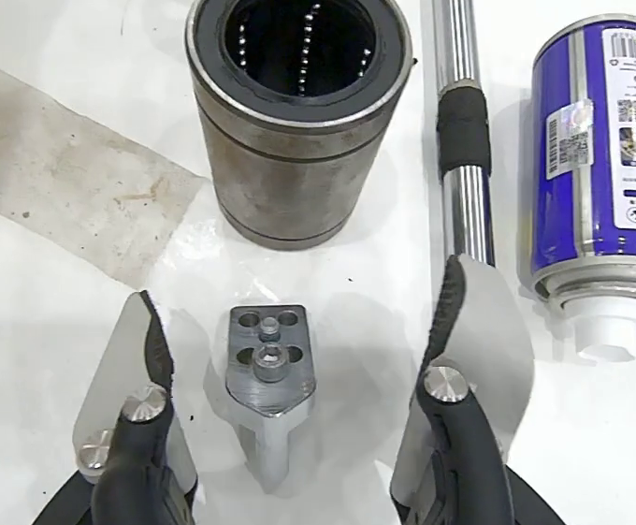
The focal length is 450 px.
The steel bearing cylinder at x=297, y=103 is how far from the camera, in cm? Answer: 10.1 cm.
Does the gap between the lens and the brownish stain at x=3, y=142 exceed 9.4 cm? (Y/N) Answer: Y.
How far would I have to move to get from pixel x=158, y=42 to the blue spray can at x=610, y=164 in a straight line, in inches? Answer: 6.7 in.
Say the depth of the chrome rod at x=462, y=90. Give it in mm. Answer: 166 mm.
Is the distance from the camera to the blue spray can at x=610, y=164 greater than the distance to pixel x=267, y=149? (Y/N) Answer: Y.
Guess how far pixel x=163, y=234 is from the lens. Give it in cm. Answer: 15.8 cm.
